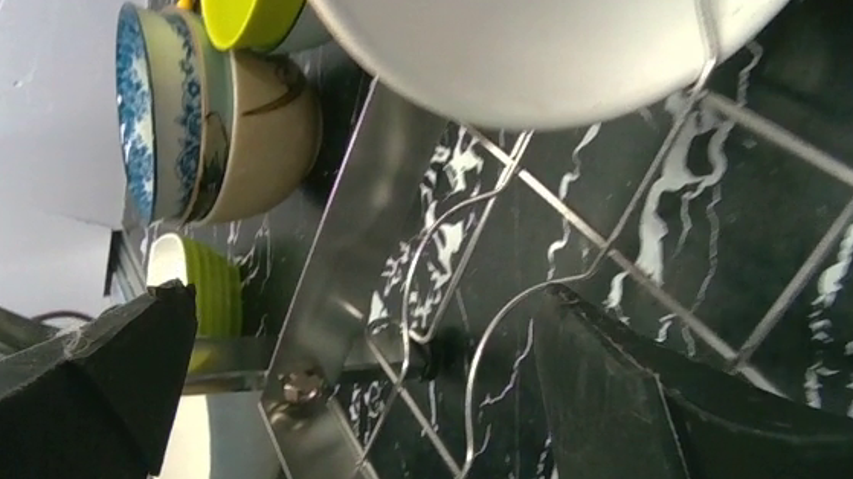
Q1. Compared with the jaws, is the yellow bowl located at (x=247, y=28) on the left or the right? Reply in plain English.
A1. The lateral correction needed for the yellow bowl located at (x=247, y=28) is to the left.

Q2. How much farther forward along the approach axis is the yellow bowl located at (x=247, y=28) than the fingertips in millimetres? Reply in plain English.
A2. The axial distance from the jaws to the yellow bowl located at (x=247, y=28) is 161 mm.

